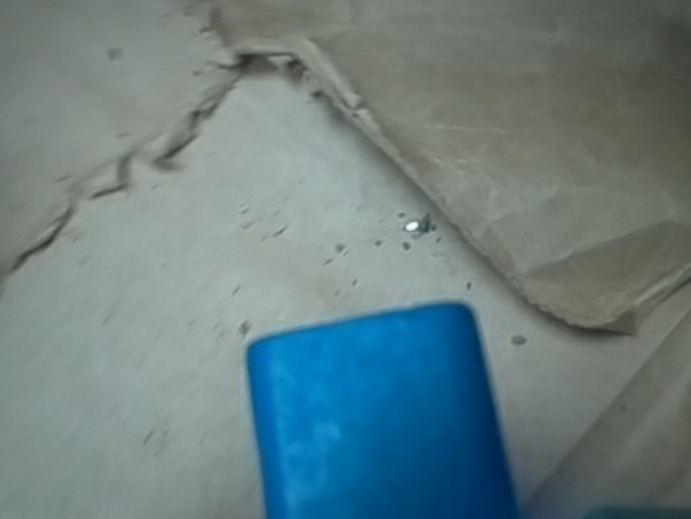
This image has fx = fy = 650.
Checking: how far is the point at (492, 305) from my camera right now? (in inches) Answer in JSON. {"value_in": 4.4}
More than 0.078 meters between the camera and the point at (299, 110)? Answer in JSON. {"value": true}
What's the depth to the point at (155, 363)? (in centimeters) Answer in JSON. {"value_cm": 11.6}
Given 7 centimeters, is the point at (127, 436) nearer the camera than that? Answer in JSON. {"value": false}
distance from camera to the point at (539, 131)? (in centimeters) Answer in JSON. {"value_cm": 11.5}
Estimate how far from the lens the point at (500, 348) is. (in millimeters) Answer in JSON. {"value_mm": 110}
